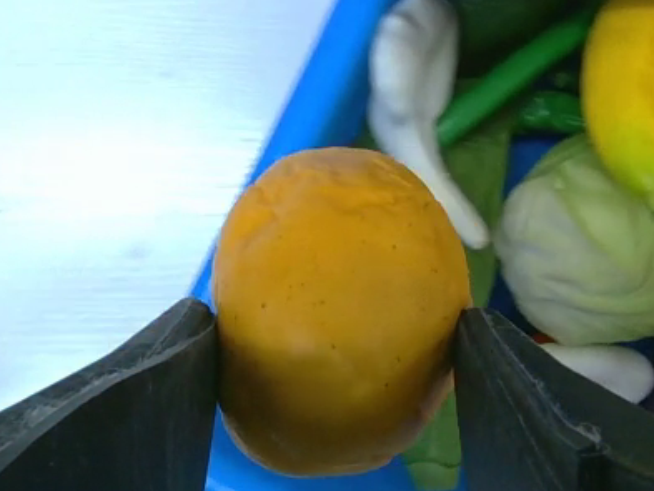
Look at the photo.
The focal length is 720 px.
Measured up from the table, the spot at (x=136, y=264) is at 0.0 inches.
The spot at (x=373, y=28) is 4.9 inches above the table.
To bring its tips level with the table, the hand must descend 9.5 inches.
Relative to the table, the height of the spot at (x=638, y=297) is 4.4 inches.
